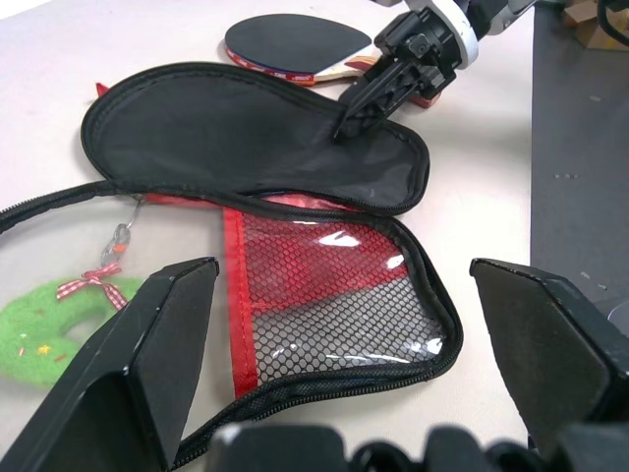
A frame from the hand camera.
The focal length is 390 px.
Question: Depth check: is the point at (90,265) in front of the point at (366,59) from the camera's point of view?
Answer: Yes

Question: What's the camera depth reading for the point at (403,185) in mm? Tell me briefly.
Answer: 273 mm, roughly.

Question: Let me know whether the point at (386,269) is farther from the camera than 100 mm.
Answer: Yes

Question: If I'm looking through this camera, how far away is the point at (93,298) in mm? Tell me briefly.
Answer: About 205 mm from the camera.

